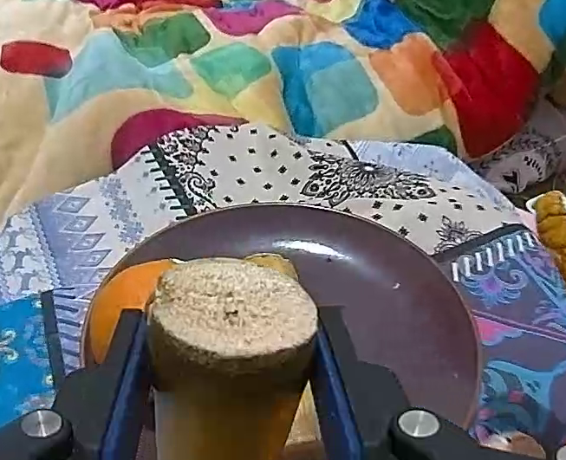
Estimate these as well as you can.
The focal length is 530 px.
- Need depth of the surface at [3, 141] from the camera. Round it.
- 43 centimetres
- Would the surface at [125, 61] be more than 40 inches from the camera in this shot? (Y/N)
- N
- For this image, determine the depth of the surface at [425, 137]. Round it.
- 57 centimetres
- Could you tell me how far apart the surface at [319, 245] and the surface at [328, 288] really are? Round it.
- 3 centimetres
